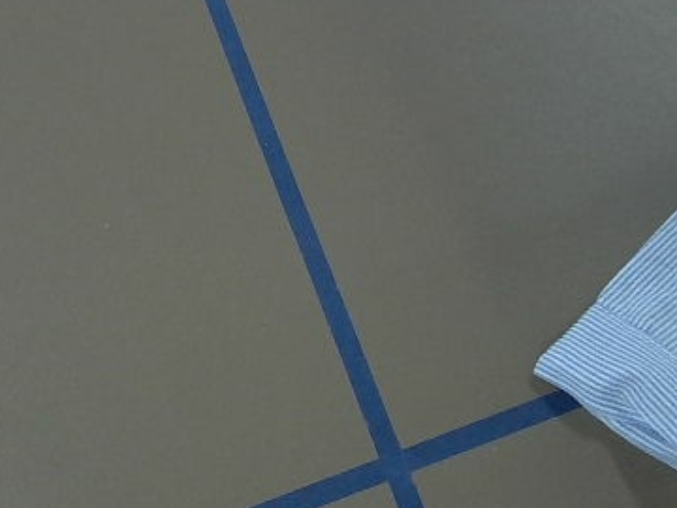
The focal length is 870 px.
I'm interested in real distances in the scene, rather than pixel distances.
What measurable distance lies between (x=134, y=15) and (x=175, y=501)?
25.1 centimetres

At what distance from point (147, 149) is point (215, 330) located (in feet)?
0.331

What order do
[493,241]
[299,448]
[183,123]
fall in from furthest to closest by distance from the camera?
1. [183,123]
2. [493,241]
3. [299,448]

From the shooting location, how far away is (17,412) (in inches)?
15.12

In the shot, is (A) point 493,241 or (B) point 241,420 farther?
(A) point 493,241

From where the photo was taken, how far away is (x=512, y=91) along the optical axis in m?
0.430

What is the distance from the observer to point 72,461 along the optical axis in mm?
374

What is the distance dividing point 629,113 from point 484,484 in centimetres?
19.1

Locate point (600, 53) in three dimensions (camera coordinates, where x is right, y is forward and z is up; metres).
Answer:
(0.130, 0.435, 0.099)

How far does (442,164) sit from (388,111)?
0.128ft

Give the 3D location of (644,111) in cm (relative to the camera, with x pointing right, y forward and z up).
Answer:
(14.7, 42.2, 6.8)

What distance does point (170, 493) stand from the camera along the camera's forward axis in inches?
14.43

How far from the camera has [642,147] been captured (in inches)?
16.33

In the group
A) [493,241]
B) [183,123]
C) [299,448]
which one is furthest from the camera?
[183,123]

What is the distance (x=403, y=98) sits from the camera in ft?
1.419

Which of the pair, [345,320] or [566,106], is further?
[566,106]

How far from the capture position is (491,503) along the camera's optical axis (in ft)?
1.173

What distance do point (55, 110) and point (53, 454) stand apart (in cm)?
17.3

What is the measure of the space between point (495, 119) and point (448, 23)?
0.060m

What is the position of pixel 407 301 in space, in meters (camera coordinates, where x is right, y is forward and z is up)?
(0.031, 0.392, -0.022)

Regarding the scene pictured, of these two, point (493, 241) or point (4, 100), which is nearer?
point (493, 241)

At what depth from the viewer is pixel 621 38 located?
43.8 cm

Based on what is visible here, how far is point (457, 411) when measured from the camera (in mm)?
372
